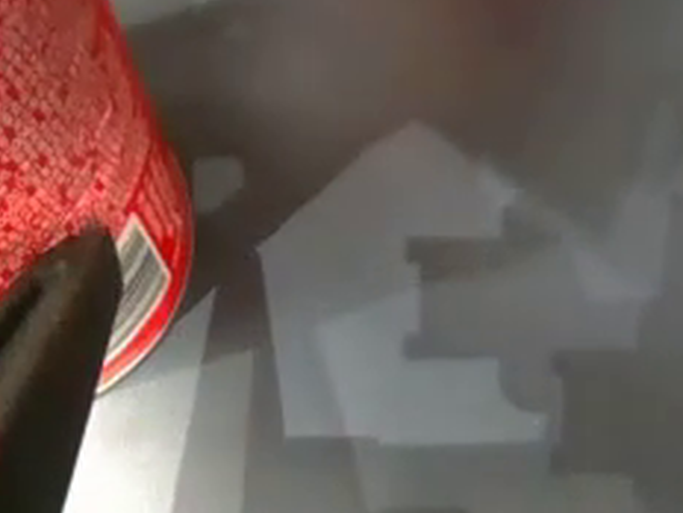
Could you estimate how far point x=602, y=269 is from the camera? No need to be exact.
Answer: That's 19 cm.
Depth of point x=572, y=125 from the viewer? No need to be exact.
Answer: Roughly 20 cm from the viewpoint.
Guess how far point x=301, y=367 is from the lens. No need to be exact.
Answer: The camera is 19 cm from point x=301, y=367.
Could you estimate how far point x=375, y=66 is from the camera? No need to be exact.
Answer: I'd say 20 cm.
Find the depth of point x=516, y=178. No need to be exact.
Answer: 20 cm from the camera.
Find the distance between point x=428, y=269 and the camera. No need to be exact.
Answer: Depth: 19 cm.
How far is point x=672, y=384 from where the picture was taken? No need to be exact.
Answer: About 19 cm.
